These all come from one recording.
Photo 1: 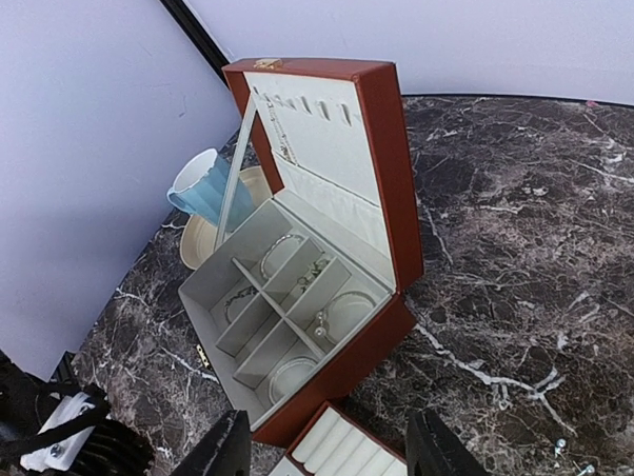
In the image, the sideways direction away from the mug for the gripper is right.
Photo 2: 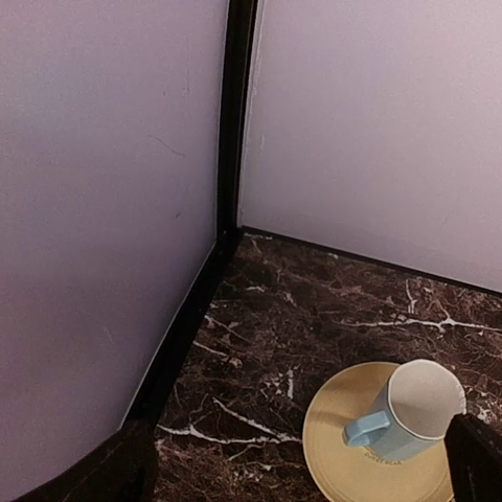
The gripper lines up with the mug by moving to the right.
